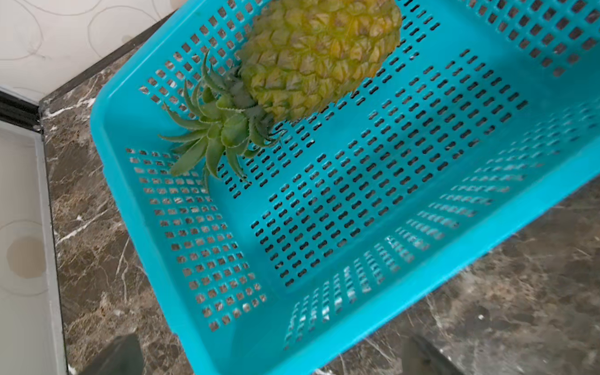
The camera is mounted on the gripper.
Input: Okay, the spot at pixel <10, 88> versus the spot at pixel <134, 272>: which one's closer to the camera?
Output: spot at pixel <134, 272>
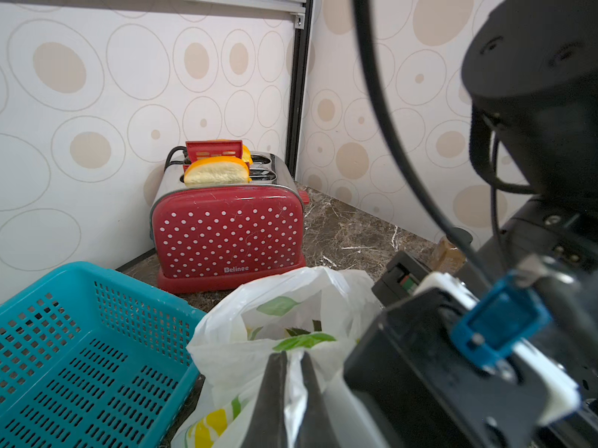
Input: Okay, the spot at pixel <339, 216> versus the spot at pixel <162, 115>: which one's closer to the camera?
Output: spot at pixel <162, 115>
